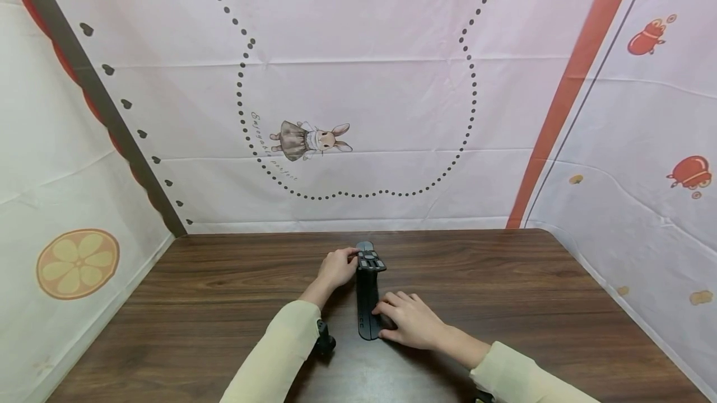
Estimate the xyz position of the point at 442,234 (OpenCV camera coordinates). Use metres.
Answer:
(0.212, 0.100, 0.717)

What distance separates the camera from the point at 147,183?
59.5 cm

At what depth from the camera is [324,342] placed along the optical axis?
424 mm

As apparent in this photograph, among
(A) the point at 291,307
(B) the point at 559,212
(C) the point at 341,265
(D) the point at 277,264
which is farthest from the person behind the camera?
(B) the point at 559,212

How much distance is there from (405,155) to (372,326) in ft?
1.32

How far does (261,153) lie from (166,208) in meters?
0.30

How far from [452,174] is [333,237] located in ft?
1.13

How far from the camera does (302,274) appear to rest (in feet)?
1.93

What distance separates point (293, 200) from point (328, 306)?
28.6 cm

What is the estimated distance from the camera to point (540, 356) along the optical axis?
44.1 cm

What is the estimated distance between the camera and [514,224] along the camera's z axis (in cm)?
71.7

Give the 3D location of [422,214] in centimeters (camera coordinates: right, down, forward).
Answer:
(15.2, 4.0, 69.1)

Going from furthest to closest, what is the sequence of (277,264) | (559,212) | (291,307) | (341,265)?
(559,212), (277,264), (341,265), (291,307)

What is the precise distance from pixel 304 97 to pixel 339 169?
18.8cm

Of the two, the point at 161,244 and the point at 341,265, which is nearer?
the point at 341,265

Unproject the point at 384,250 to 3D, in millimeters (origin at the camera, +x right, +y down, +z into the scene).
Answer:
(50, 137, 657)

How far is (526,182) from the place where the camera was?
2.140 ft

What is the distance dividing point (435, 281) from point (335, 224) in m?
0.29

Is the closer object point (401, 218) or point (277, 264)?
point (277, 264)

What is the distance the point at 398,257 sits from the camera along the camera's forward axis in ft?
2.08

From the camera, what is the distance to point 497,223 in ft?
2.34

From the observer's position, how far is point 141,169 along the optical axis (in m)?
0.57

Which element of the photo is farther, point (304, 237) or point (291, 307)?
point (304, 237)
